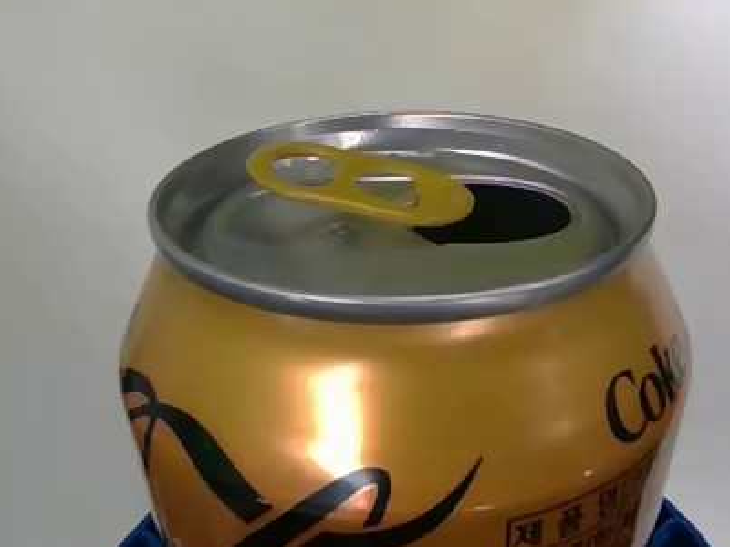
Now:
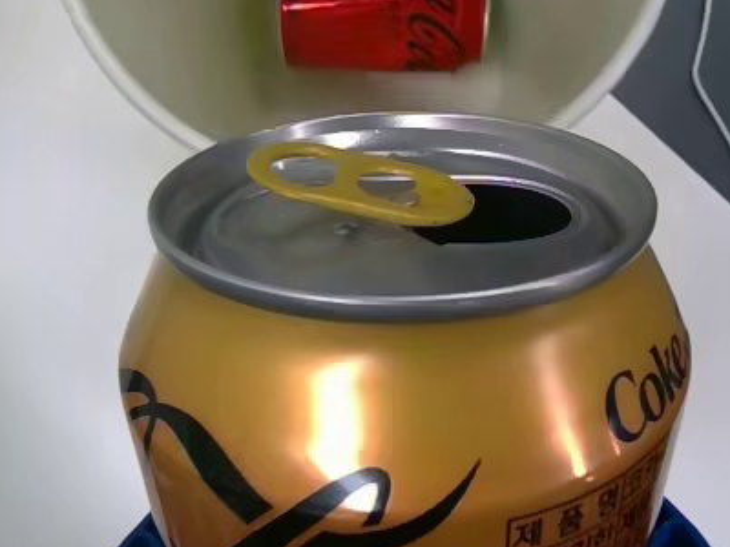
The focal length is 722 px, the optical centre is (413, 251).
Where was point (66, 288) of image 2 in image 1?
[195, 97]
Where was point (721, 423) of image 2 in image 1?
out of view
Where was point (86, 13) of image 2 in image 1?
out of view
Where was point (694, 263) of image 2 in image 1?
out of view
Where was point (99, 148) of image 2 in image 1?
out of view
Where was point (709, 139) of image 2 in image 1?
out of view
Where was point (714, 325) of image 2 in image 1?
out of view
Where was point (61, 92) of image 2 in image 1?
out of view
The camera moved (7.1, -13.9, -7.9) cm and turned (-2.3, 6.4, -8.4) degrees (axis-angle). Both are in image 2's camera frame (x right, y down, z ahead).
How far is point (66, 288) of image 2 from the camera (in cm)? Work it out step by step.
In image 1: (195, 97)
Lens distortion: small
With the camera's turn undone = (195, 97) rotated by (2.3, -6.4, 8.4) degrees = (130, 22)
Shift in y = 22 - 288 = -266 px
Pixels from centre = 22 - 251 = -229 px
Depth = (focal length × move down - pixels from centre × move ahead) / shift = (722 × (-13.9) - (-229) × (-7.9)) / (-266) = (-10035.8 - 1809.1) / (-266) = -11844.9 / (-266) = 44.5 cm
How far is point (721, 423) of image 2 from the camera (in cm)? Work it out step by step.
In image 1: out of view, so can't triangulate
Estimated depth ≈ 44.0 cm
